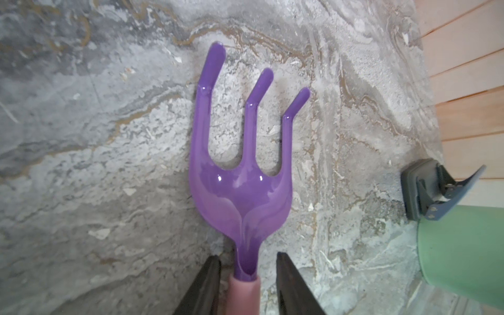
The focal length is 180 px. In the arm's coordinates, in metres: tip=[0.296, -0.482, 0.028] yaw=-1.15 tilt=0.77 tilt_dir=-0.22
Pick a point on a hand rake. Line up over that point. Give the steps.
Hand rake: at (242, 195)
Going straight down, the gripper lands at: (247, 261)
Offset right in the picture ≈ 0.000 m
Offset up in the picture ≈ 0.032 m
Picture right, in the arm's axes = (cos(yaw), sin(yaw)) = (cos(-1.15), sin(-1.15)) = (0.408, -0.913)
Picture up, in the arm's axes = (-sin(yaw), cos(yaw)) = (0.913, 0.408)
Move = offset right × picture right + offset up × picture up = 0.000 × (0.408, -0.913) + 0.032 × (0.913, 0.408) = (0.029, 0.013) m
Target = tip + move = (0.296, -0.482) + (0.029, 0.013) = (0.325, -0.469) m
Distance to move = √(0.029² + 0.013²) = 0.032 m
Lined up already (within 0.02 m)? 0.032 ≥ 0.02, so no
